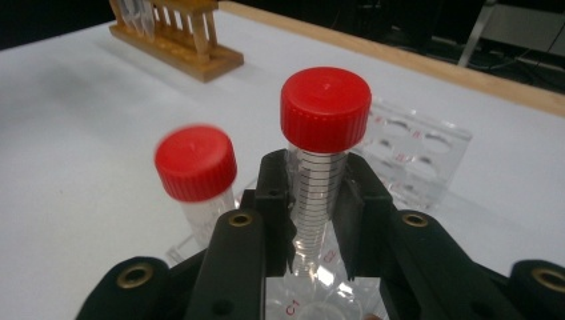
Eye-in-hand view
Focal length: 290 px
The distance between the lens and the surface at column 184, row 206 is 3.1 in.
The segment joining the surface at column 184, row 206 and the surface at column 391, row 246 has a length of 2.2 in.
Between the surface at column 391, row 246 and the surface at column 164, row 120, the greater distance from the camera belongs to the surface at column 164, row 120.
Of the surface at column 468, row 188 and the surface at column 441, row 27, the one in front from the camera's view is the surface at column 468, row 188.
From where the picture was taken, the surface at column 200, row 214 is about 3.0 in away.
